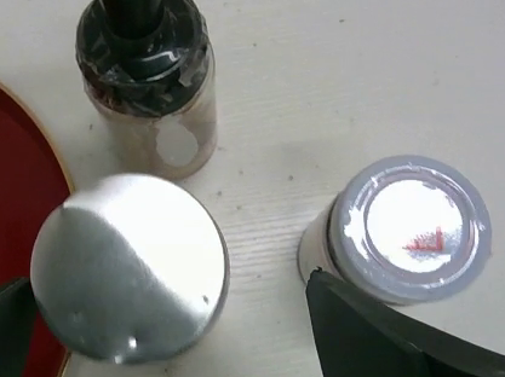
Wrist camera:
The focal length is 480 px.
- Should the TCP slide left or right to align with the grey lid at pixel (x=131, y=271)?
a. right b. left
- b
